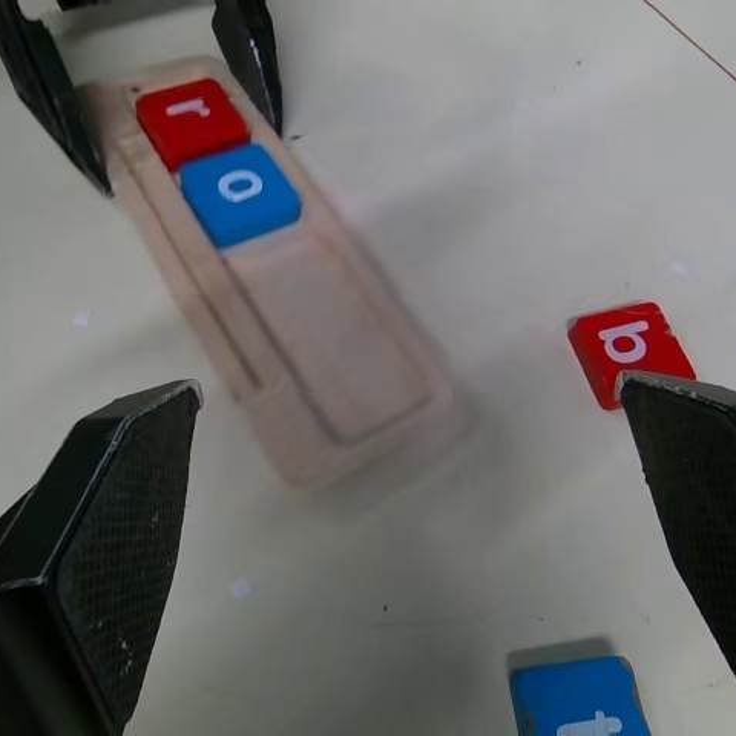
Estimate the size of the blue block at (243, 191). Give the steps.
Real size: about 3.4 cm
Opposite edges: (193, 211), (283, 177)
Size in pixels = sqrt((283 - 193)^2 + (211 - 177)^2) = 96 px
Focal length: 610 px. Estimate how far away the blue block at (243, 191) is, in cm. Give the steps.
Distance from the camera = focal length * real size / size in pixels = 610 * 3.4 / 96 = 21.6 cm
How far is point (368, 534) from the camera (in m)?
0.173
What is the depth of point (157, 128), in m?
0.214
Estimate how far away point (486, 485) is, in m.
0.183
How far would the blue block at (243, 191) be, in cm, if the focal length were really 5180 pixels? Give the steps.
Distance from the camera = focal length * real size / size in pixels = 5180 * 3.4 / 96 = 183.5 cm
